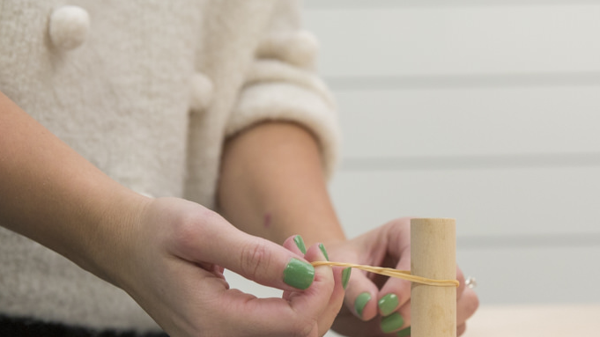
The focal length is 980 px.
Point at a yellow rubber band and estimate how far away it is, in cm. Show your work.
Location: (392, 274)
Opposite edges: (311, 261), (460, 283)
Size in pixels = √((460 - 311)² + (283 - 261)²) = 151 px
Real size ≈ 7.9 cm
Depth = focal length · real size / size in pixels = 980 · 7.9 / 151 = 51.3 cm
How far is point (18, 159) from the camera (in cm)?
49.3
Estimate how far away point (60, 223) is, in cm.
49.9
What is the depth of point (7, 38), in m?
0.57
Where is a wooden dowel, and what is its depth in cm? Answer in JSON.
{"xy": [433, 296], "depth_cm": 52.1}
